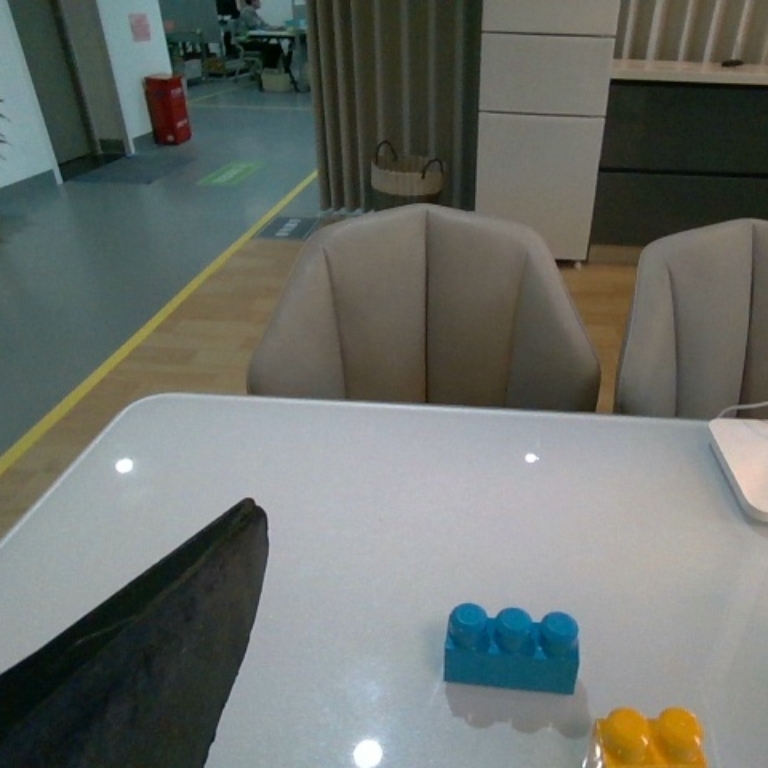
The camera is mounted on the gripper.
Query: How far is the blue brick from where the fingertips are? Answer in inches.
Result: 14.9 inches
